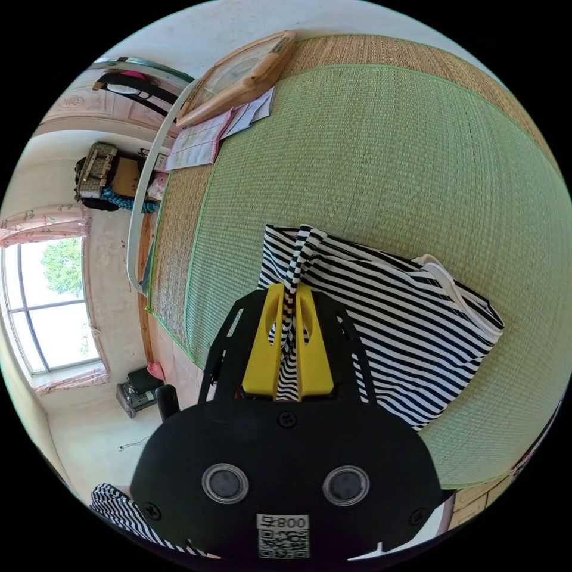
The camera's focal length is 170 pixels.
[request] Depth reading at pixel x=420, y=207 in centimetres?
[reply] I'd say 17.5 cm.
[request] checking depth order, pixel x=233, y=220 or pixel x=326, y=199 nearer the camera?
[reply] That's pixel x=326, y=199.
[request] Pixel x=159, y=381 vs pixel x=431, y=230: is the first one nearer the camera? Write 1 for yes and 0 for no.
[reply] 0
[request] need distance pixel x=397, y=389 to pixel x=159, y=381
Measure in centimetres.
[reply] Approximately 427.9 cm.
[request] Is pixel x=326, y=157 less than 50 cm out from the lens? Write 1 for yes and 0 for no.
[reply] 1
